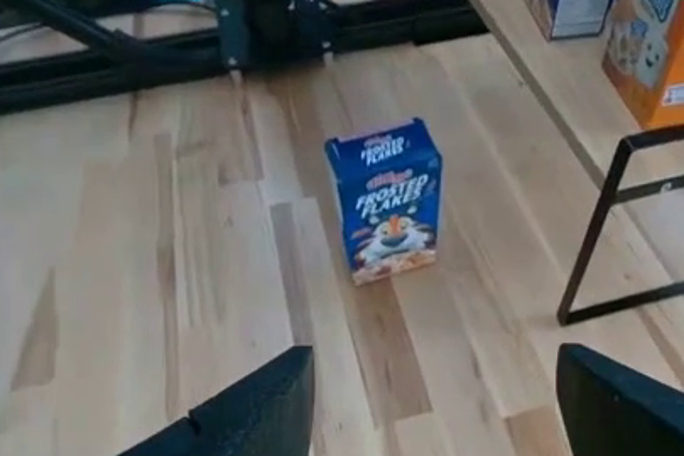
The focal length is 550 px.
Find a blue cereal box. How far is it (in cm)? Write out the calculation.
Position in the image: (385, 162)
Opposite edges: (339, 211), (439, 191)
Size in the image = √((439 − 339)² + (211 − 191)²) = 102 px
Actual size ≈ 7.4 cm
Distance from the camera = focal length × actual size ÷ size in the image = 550 × 7.4 ÷ 102 = 39.9 cm
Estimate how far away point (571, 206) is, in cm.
50.1
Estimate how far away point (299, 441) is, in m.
0.094
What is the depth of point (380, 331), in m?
0.431
